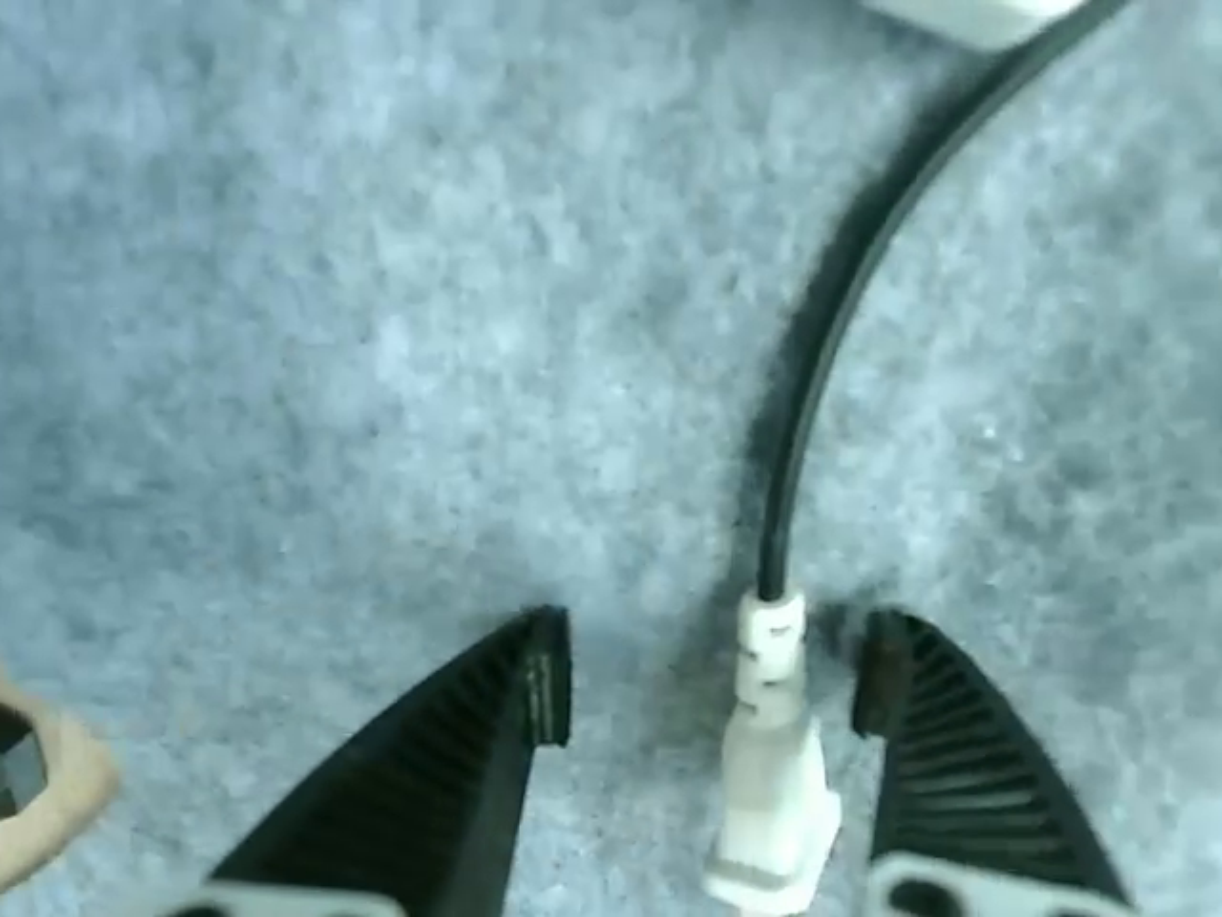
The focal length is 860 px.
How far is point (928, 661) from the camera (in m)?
0.100
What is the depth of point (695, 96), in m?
0.091
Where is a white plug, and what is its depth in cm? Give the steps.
Pixel: (774, 812)
Edge pixels: (722, 748), (824, 762)
Span in the image = sqrt((824 - 722)^2 + (762 - 748)^2) = 103 px
Physical span ≈ 1.4 cm
Distance = focal length * physical span / span in the image = 860 * 1.4 / 103 = 11.7 cm
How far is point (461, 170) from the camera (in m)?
0.098
